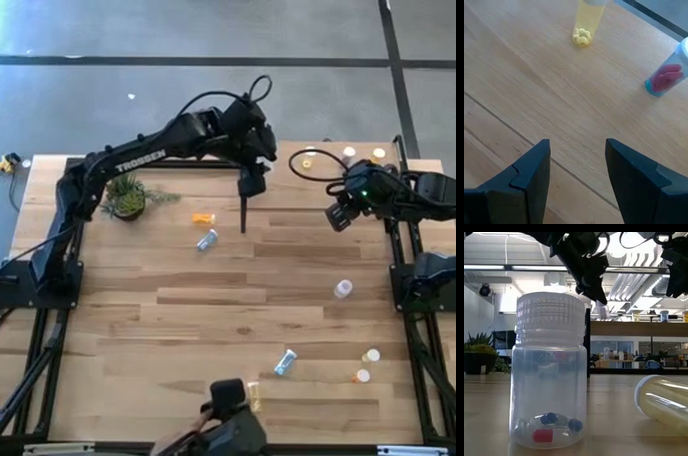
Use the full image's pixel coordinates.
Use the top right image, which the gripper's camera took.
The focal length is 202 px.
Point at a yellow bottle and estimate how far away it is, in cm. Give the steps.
Location: (584, 25)
Opposite edges: (576, 16), (598, 25)
Apparent size = √((598 - 576)² + (25 - 16)²) = 24 px
Physical size ≈ 2.3 cm
Depth = focal length × physical size / apparent size = 202 × 2.3 / 24 = 19.4 cm
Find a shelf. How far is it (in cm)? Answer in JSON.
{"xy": [545, 93], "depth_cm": 19.5}
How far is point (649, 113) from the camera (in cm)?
19.8
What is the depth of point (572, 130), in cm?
18.4
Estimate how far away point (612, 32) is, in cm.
22.9
